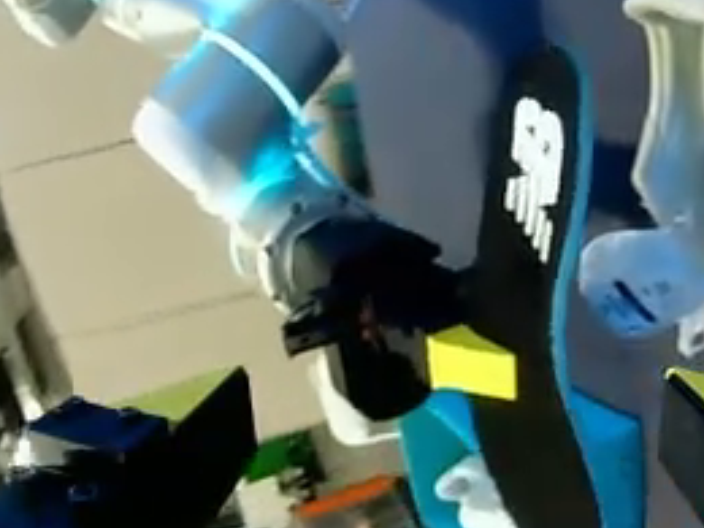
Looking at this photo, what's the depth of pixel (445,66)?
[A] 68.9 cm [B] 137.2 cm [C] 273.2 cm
[A]
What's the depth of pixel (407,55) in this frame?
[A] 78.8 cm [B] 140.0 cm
[A]
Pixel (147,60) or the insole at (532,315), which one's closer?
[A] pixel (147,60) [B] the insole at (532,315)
[B]
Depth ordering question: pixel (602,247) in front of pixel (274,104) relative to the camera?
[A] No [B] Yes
[B]
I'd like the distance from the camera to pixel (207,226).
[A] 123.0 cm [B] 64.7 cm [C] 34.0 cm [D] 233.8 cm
[D]
